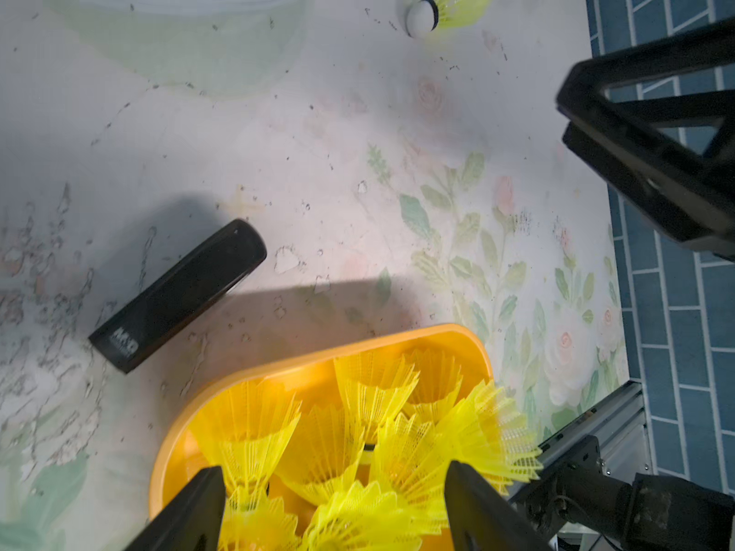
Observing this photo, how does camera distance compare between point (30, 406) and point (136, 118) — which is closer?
point (30, 406)

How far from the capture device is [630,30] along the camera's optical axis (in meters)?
0.588

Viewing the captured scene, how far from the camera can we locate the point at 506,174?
16.46 inches

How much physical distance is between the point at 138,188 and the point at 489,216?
35.6cm

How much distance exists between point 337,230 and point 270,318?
3.54 inches

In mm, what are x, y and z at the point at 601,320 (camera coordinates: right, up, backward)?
(381, -72, -551)

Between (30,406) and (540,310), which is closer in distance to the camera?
(30,406)

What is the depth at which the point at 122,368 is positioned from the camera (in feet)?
0.474

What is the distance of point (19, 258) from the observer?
145mm

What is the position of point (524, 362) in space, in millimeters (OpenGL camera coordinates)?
(196, -104, -409)

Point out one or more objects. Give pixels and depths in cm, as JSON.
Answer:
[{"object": "packed shuttlecocks", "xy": [323, 443], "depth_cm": 22.1}]

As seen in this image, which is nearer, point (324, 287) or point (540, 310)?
point (324, 287)

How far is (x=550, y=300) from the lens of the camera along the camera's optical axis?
1.502 feet

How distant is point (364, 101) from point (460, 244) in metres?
0.169

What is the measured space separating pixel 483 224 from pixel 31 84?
1.291 ft

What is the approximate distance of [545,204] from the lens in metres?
0.470

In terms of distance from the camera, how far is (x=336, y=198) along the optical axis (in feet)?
0.873

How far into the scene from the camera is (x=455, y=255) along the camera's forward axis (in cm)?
34.9
